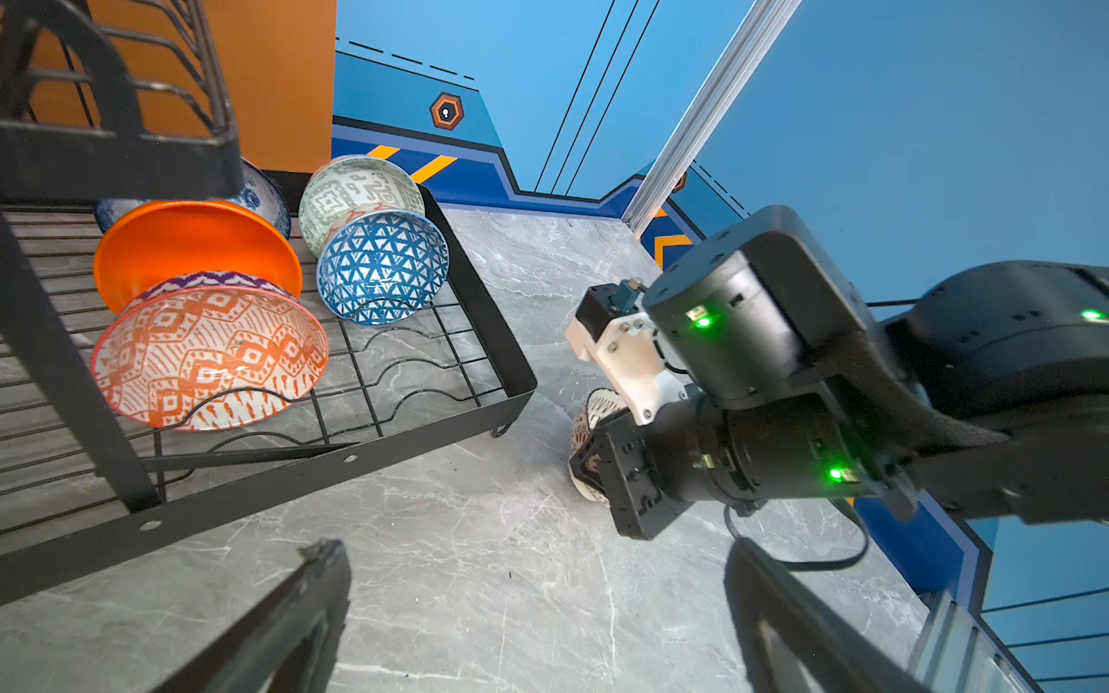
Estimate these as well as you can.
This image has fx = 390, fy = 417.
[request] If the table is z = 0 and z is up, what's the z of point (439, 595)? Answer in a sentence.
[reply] It's 0.0 cm up.
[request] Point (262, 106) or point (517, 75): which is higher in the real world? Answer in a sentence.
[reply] Point (517, 75) is higher.
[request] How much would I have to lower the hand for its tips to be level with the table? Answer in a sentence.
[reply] The tips are 23.1 cm up.
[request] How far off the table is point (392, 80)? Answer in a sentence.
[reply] It's 12.8 cm up.
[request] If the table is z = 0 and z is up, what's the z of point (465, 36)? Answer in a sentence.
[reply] It's 19.2 cm up.
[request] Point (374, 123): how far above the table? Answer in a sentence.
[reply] It's 7.7 cm up.
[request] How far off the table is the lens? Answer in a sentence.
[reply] The camera is at 32.6 cm.
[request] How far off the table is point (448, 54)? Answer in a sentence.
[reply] Its height is 17.0 cm.
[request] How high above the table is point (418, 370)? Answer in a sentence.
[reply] It's 1.7 cm up.
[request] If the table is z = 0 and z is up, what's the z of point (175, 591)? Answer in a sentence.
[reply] It's 0.0 cm up.
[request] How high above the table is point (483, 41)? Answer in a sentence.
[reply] It's 19.4 cm up.
